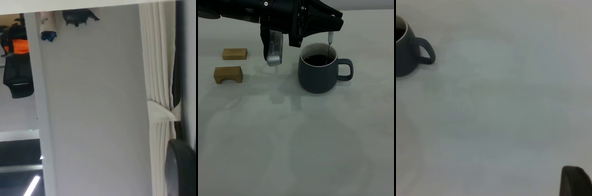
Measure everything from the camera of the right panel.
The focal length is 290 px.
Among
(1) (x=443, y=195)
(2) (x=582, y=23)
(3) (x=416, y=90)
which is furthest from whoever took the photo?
(2) (x=582, y=23)

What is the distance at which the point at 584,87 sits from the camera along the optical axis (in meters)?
0.577

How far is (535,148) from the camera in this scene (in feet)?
1.674

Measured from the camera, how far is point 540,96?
565 millimetres

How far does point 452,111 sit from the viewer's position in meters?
0.545

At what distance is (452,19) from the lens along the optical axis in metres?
0.667

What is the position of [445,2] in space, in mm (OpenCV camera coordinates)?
(-113, -223, 695)

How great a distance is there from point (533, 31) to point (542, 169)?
310 mm

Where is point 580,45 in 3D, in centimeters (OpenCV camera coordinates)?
(18.0, -11.1, 63.3)

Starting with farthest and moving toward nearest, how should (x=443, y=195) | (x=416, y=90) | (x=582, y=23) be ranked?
(x=582, y=23), (x=416, y=90), (x=443, y=195)

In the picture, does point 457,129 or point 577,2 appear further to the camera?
point 577,2

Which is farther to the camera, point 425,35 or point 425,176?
point 425,35

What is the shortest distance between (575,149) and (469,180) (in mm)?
189

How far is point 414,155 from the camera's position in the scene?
0.500m

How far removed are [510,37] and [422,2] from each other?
0.227 m

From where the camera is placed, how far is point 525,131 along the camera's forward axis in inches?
20.74

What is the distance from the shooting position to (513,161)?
49.7 centimetres

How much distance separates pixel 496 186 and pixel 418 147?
0.152m

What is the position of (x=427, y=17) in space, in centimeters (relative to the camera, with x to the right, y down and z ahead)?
(-15.0, -18.3, 67.0)

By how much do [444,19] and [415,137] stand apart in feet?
0.952

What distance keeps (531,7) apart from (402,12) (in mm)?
295

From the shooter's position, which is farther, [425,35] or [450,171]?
[425,35]

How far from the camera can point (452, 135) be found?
52.0cm
